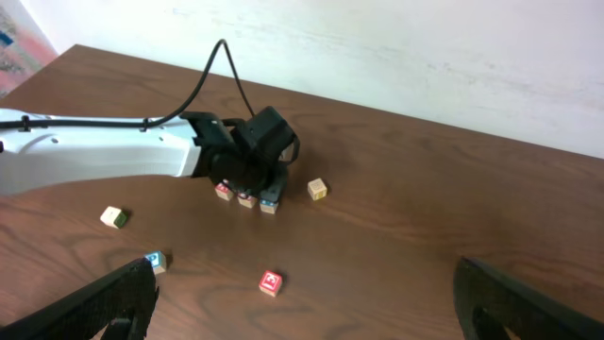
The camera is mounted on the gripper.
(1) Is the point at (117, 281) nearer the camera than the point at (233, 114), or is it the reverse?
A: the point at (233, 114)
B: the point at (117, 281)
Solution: B
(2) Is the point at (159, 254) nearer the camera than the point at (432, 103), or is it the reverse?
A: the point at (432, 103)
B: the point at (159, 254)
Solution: B
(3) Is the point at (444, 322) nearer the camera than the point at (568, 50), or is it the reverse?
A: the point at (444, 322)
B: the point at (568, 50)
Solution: A
